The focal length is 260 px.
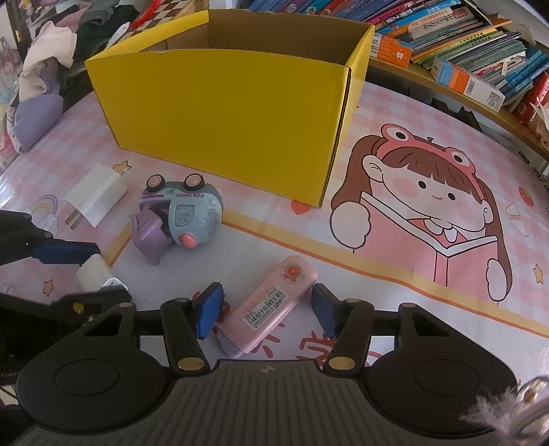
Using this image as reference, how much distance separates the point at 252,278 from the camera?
6.80 inches

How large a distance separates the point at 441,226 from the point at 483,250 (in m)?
0.056

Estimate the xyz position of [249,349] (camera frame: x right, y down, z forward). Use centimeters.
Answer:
(-1.0, 6.9, 13.6)

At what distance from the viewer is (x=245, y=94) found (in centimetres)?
14.3

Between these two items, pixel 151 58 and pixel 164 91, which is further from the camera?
pixel 164 91

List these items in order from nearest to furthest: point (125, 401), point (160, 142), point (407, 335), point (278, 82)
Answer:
point (125, 401), point (407, 335), point (278, 82), point (160, 142)

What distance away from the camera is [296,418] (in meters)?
0.040

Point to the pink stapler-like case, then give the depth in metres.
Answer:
[270, 305], 0.145 metres

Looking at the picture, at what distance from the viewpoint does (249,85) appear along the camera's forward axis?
13.6 cm

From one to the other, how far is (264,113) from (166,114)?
0.089 metres

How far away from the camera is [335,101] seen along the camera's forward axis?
125mm

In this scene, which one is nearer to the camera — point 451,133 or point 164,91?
point 164,91

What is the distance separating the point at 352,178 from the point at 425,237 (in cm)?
8.6

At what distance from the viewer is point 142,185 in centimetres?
22.3

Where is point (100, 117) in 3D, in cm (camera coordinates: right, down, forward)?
(-25.5, -17.1, 30.8)

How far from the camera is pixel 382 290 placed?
0.543 ft

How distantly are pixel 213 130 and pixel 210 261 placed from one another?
97 millimetres

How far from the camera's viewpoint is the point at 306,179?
18.5 centimetres
